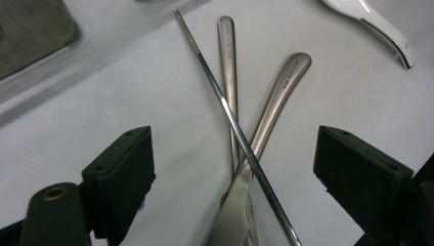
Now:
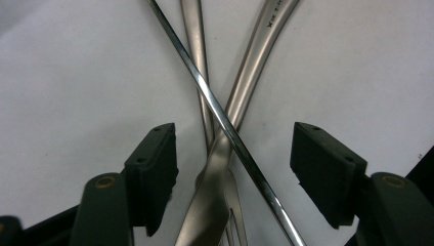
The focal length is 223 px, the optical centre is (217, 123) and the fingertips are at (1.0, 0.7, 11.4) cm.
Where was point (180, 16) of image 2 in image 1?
[221, 74]
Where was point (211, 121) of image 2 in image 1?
[238, 152]
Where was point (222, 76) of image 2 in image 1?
[247, 120]
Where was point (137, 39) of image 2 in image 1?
[188, 86]
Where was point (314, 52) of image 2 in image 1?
[315, 109]
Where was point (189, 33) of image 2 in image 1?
[226, 86]
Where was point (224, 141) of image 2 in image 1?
[247, 168]
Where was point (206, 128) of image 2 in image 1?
[233, 158]
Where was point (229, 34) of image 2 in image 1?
[254, 90]
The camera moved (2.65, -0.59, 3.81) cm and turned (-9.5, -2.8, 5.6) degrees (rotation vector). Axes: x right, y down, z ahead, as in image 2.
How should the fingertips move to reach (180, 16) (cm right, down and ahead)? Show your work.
Same point in image 1: (221, 74)
Lens distortion: small
With the camera's turn undone = (221, 74) rotated by (9.5, 2.8, -5.6) degrees = (225, 33)
Disparity in x = 225 - 180 = 45 px
Pixels from centre = 225 - 217 = 8 px
Depth = (focal length * move right - pixels from centre * move ahead) / disparity = (223 * 2.65 - 8 * 3.81) / 45 = (590.95 - 30.48) / 45 = 560.47 / 45 = 12.5 cm
Right of the camera = (x - centre x) * depth / focal length = (180 - 217) * 12.5 / 223 = -2.1 cm
Down from the camera = (y - centre y) * depth / focal length = (16 - 123) * 12.5 / 223 = -6.0 cm
From the fingertips = (right, down, depth) - fingertips = (-2.1, -6.0, 12.5) - (1.0, 0.7, 11.4) = (-3.1, -6.7, 1.1) cm
Between the fingers? no
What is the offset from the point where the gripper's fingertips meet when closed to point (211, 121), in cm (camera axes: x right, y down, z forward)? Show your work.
Same point in image 1: (238, 152)
Lens distortion: small
With the camera's turn undone = (238, 152) rotated by (9.5, 2.8, -5.6) degrees = (250, 112)
Disparity in x = 250 - 211 = 39 px
Pixels from centre = 250 - 217 = 33 px
Depth = (focal length * move right - pixels from centre * move ahead) / disparity = (223 * 2.65 - 33 * 3.81) / 39 = (590.95 - 125.73) / 39 = 465.22 / 39 = 11.9 cm
Right of the camera = (x - centre x) * depth / focal length = (211 - 217) * 11.9 / 223 = -0.3 cm
Down from the camera = (y - centre y) * depth / focal length = (121 - 123) * 11.9 / 223 = -0.1 cm
From the fingertips = (right, down, depth) - fingertips = (-0.3, -0.1, 11.9) - (1.0, 0.7, 11.4) = (-1.3, -0.8, 0.5) cm
Between the fingers? maybe
